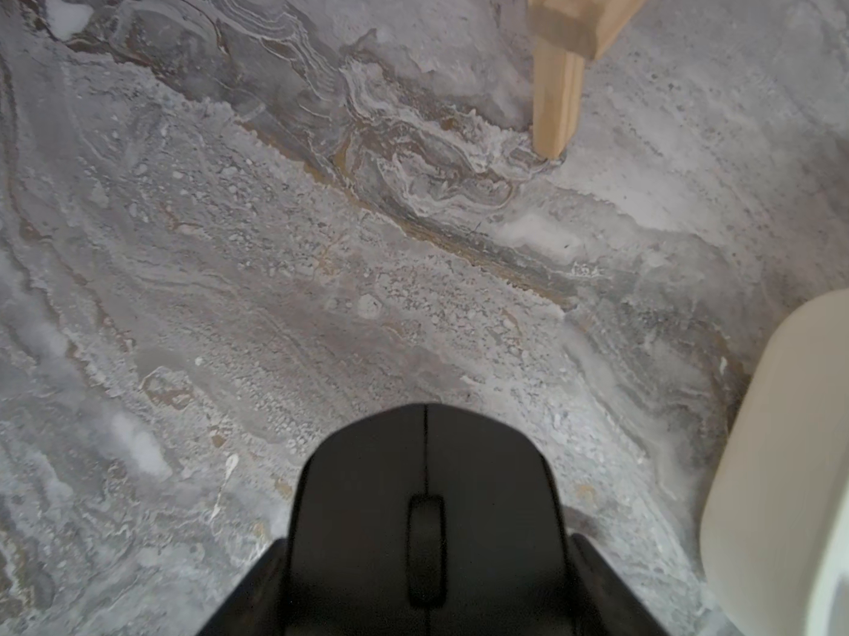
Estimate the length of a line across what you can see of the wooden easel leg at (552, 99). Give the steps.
Physical size ≈ 1.9 cm
Edge pixels: (533, 99), (580, 99)
Size in pixels = 580 - 533 = 47 px
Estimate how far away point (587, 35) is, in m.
0.097
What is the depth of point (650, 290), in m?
0.178
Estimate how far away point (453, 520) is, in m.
0.075
